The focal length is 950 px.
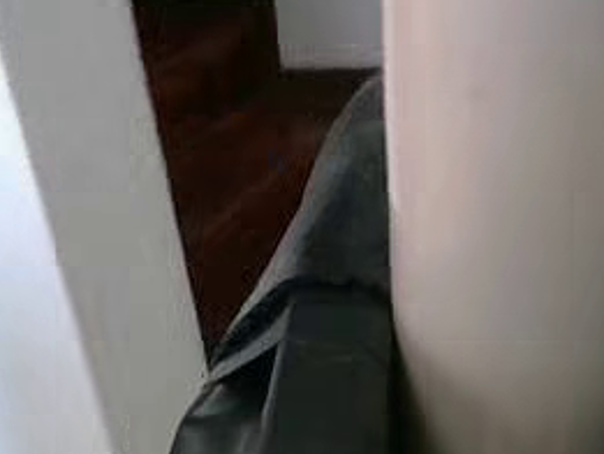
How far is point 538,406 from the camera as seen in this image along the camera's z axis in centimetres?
6.6

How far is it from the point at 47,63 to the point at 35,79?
17 millimetres

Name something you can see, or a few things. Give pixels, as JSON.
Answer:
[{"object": "white broom handle", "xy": [542, 63]}]

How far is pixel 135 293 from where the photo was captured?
0.843 m

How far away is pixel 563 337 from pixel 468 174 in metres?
0.014

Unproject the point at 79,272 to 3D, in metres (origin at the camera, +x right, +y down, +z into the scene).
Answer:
(-0.172, 0.034, 0.784)

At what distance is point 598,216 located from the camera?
58 mm

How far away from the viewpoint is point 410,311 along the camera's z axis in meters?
0.067

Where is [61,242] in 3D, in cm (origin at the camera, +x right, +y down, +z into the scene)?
(-18.2, 1.0, 76.3)

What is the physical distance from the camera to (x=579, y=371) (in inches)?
2.51

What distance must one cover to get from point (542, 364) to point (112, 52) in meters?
0.755

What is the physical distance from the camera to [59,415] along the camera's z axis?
33.01 inches

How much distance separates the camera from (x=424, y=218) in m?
0.062

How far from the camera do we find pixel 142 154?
0.829 meters
